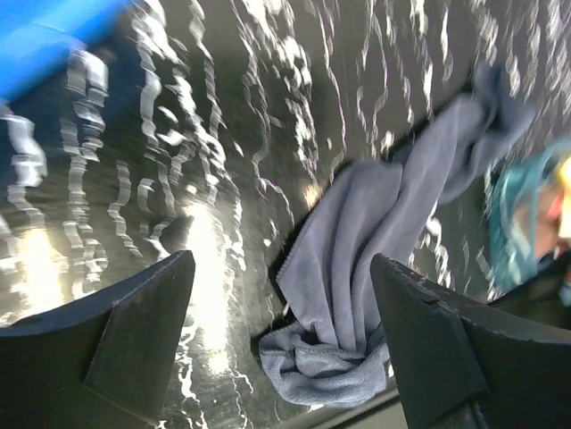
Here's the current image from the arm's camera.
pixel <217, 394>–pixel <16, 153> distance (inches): 11
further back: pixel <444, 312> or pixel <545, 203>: pixel <545, 203>
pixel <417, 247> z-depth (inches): 17
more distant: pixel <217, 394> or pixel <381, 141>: pixel <381, 141>
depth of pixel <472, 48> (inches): 18
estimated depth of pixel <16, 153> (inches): 10
